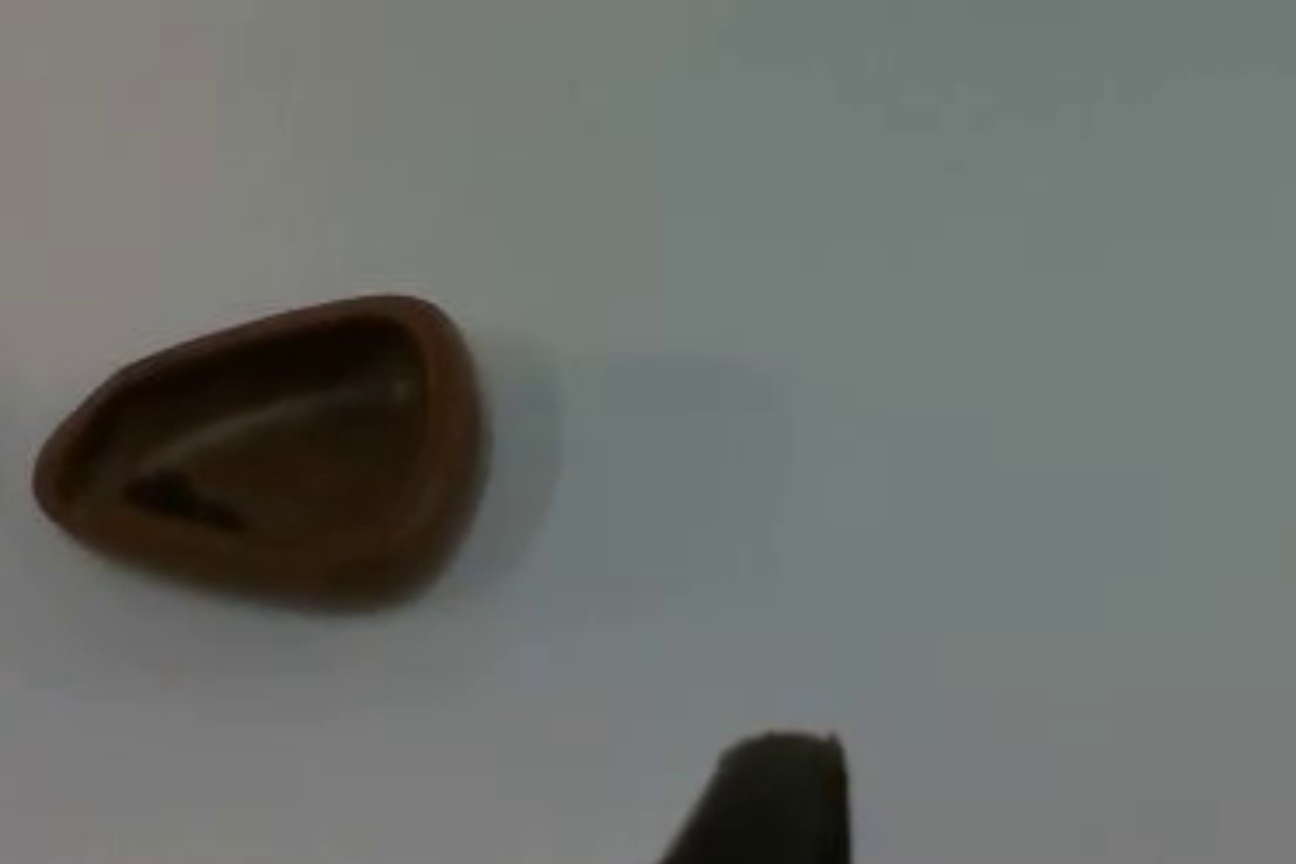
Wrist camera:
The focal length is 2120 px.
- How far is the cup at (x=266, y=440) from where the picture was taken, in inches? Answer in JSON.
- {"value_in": 18.6}
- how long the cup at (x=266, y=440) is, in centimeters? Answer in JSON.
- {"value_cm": 9.7}
